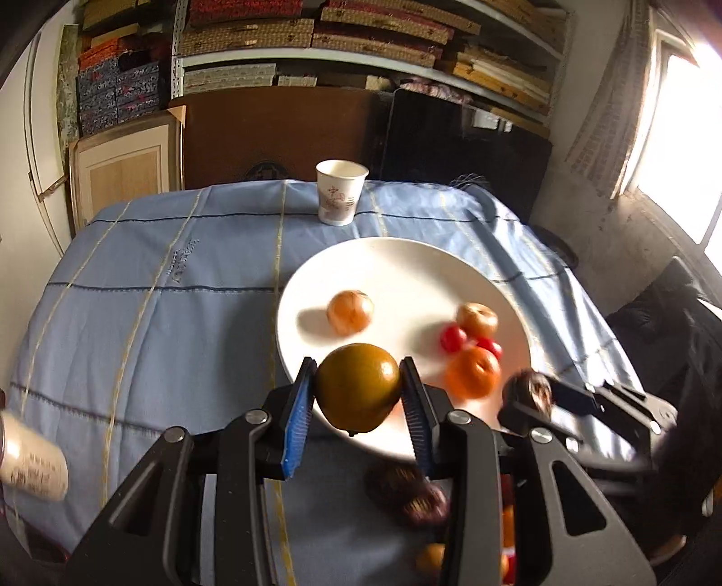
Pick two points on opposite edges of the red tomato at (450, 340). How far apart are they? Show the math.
Actual size ≈ 2.6 cm
Edge pixels: (442, 348), (462, 329)
Size in the image = √((462 − 442)² + (348 − 329)²) = 28 px
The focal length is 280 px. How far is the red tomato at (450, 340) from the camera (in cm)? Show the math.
Distance = focal length × actual size / size in the image = 280 × 2.6 / 28 = 26.0 cm
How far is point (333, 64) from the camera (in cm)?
88.4
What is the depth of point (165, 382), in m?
0.20
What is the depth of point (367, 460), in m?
0.19
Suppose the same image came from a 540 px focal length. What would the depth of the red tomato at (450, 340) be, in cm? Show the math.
Distance = focal length × actual size / size in the image = 540 × 2.6 / 28 = 50.1 cm
